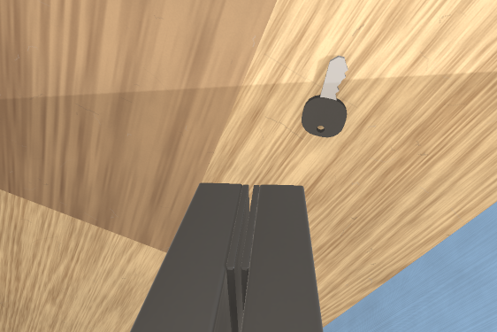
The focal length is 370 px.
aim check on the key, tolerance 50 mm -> yes
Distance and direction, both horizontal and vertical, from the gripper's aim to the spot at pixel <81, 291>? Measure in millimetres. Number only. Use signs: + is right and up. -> (-166, -197)
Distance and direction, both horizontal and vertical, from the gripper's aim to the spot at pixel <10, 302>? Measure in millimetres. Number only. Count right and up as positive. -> (-248, -228)
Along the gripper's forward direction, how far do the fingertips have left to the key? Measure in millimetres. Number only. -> 100
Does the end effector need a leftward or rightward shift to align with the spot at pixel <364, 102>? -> right
